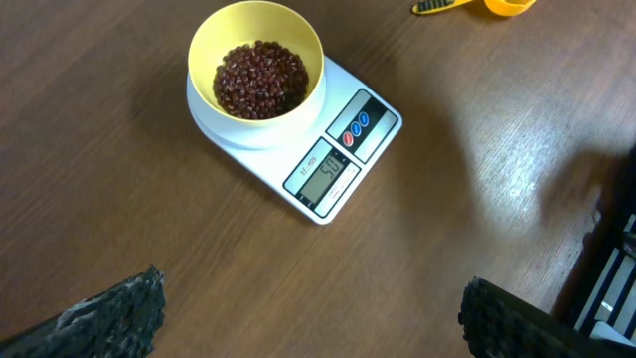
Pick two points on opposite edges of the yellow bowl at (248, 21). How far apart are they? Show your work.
True span ≈ 12.0 cm
Opposite edges: (188, 63), (323, 63)
Span in the image = 323 - 188 = 135 px
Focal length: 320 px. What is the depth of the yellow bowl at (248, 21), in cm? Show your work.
Distance = focal length · true span / span in the image = 320 · 12.0 / 135 = 28.4 cm
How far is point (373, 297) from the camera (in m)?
0.33
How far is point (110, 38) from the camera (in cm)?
37.2
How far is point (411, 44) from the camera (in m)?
0.40
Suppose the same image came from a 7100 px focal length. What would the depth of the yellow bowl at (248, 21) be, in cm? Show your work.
Distance = focal length · true span / span in the image = 7100 · 12.0 / 135 = 631.1 cm
